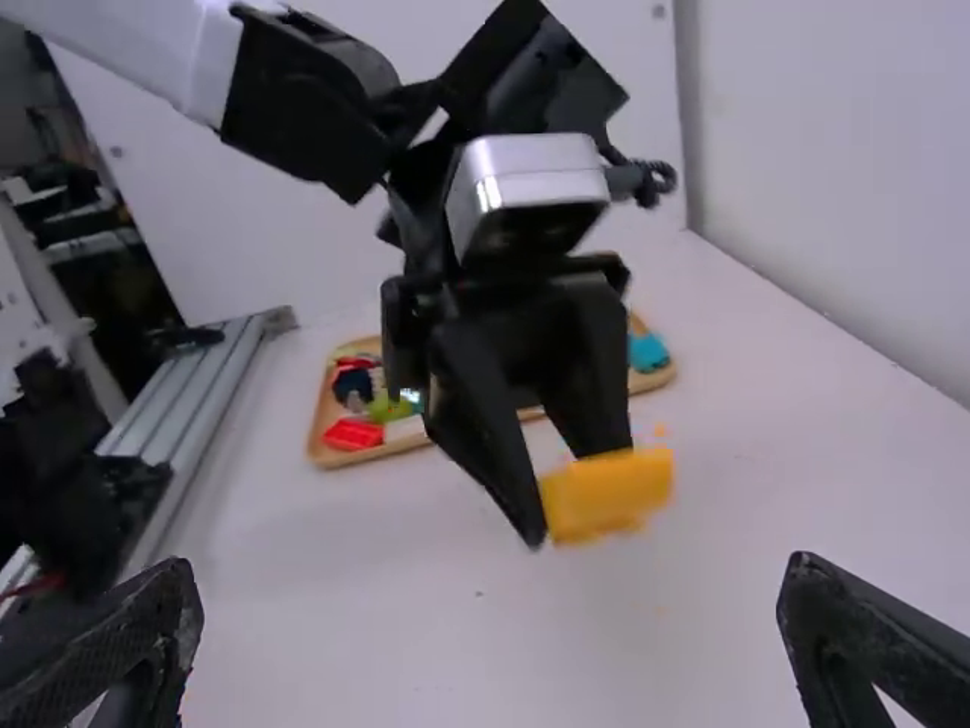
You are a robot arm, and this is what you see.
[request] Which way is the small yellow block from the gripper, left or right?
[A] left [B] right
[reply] [B] right
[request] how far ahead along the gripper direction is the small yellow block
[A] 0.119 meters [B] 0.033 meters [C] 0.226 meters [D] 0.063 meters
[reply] [D] 0.063 meters
